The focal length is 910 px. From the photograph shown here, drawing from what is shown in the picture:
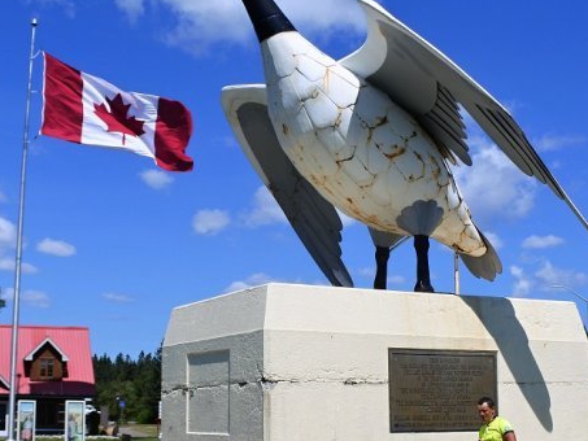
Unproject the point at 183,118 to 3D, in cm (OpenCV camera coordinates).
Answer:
(-214, -198, 1769)

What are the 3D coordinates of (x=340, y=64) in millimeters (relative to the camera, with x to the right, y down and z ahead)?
(488, -1633, 9525)

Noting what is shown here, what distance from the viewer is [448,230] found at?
1017 cm

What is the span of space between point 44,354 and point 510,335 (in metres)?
35.3

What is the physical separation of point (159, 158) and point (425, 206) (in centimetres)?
871

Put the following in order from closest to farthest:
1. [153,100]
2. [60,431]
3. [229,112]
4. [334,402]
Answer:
[334,402], [229,112], [153,100], [60,431]

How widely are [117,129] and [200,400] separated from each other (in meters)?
9.23

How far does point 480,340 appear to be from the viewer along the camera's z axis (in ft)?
31.9

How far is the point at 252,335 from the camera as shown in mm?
8718

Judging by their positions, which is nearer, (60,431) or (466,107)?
(466,107)

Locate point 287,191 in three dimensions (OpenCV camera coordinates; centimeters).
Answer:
(-8, -36, 1113)

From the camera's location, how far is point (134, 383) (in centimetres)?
7571

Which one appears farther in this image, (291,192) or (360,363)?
(291,192)

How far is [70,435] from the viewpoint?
28572 mm

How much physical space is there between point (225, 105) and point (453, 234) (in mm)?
3043

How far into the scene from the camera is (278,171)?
36.5 feet

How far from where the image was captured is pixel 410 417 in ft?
29.9

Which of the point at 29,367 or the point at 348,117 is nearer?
the point at 348,117

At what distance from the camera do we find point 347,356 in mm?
8850

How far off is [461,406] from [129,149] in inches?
395

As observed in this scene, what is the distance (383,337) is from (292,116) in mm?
2406

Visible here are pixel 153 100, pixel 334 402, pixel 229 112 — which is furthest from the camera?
pixel 153 100

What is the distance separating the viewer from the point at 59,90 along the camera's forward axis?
707 inches
